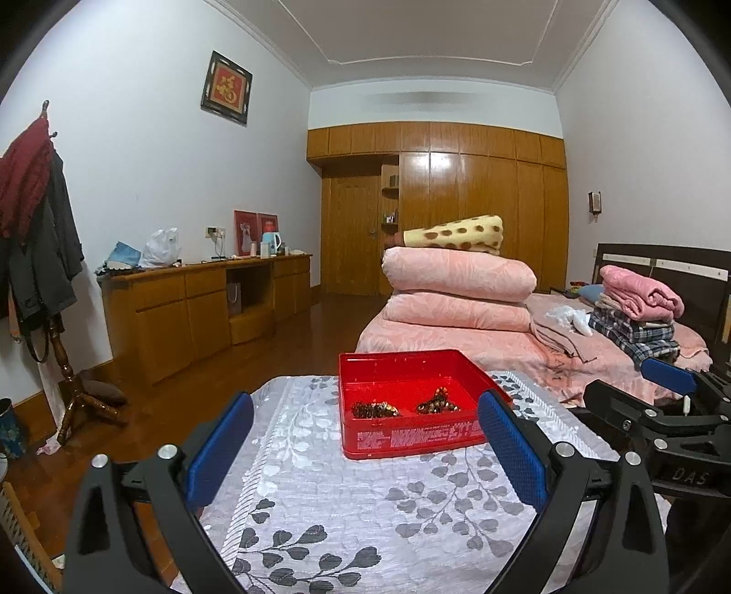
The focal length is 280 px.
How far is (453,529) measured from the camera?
8.50 inches

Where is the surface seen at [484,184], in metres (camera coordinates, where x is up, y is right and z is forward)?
(1.568, 1.466, 3.012)

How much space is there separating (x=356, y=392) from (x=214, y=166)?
2.358 metres

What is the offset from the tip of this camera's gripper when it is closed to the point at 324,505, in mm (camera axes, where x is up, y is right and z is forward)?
(-178, -45, 123)

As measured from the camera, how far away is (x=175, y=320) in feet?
4.361

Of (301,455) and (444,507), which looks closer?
(444,507)

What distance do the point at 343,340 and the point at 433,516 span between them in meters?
2.009

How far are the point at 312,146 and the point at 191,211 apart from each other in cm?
228.8

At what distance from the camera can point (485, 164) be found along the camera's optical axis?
2.941 m

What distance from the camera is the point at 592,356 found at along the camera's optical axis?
78.8 cm

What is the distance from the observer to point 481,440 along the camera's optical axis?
35.4 centimetres

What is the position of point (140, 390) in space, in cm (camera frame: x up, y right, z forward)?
(-45.7, -129.6, 118.2)

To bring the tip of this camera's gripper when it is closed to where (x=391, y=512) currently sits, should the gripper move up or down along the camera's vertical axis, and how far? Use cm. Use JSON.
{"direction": "down", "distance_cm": 18.3}

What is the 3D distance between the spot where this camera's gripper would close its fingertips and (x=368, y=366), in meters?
0.420

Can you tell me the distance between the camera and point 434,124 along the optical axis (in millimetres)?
2971

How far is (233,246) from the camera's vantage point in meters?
2.355

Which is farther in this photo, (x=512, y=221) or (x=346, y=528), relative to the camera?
(x=512, y=221)

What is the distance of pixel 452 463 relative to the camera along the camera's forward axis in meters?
0.323

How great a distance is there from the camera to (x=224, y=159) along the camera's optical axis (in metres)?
2.014

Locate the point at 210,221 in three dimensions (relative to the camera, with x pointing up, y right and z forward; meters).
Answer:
(0.759, -1.305, 2.026)

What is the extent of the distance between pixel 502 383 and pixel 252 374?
4.636 feet

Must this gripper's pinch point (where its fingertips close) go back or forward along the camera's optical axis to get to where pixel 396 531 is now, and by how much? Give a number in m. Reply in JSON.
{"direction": "forward", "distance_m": 0.089}

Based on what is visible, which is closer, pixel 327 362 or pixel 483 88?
pixel 327 362

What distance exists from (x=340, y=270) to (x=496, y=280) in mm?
3297

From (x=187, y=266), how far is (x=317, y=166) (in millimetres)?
3072

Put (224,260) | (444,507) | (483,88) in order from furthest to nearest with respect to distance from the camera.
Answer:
(483,88)
(224,260)
(444,507)

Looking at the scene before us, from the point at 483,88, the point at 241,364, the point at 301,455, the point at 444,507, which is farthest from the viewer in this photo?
the point at 483,88
